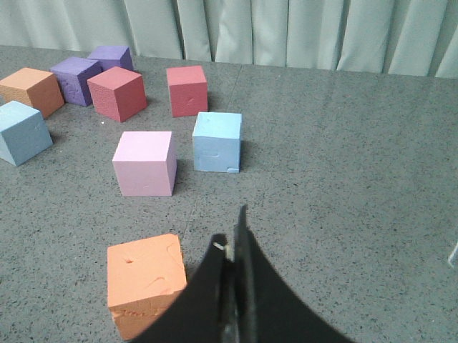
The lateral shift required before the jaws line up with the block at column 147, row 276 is 2.8 inches to the left.
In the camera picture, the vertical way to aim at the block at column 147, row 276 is down.
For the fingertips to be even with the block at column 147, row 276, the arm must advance 5.7 inches.
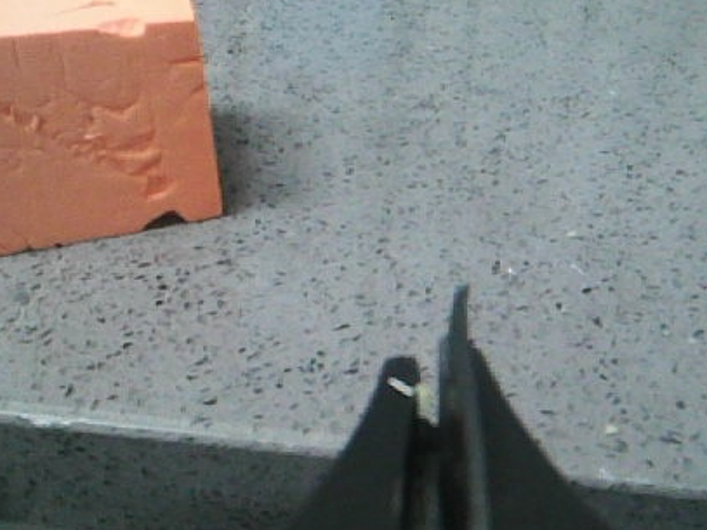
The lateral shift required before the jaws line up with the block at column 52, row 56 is 3.5 inches to the left.
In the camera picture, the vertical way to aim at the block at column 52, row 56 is up.
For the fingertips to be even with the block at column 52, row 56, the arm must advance 3.9 inches.
